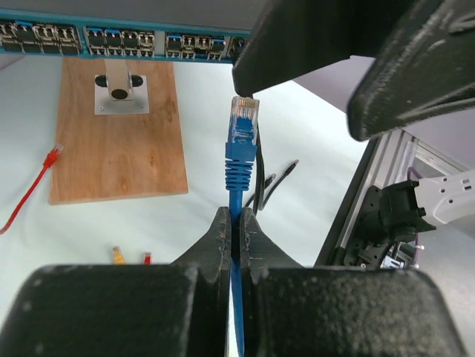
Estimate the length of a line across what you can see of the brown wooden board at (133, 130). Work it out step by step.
Actual size: about 21.8 cm
Edge pixels: (56, 130), (180, 130)
Size in the image = 180 - 56 = 124 px
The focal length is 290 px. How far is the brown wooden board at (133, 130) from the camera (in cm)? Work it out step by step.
Distance from the camera = focal length * actual size / size in the image = 290 * 21.8 / 124 = 51.0 cm
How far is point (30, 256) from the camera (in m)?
0.425
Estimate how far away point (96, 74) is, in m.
0.585
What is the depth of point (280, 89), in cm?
69.7
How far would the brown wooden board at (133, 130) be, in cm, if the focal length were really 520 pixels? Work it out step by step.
Distance from the camera = focal length * actual size / size in the image = 520 * 21.8 / 124 = 91.4 cm
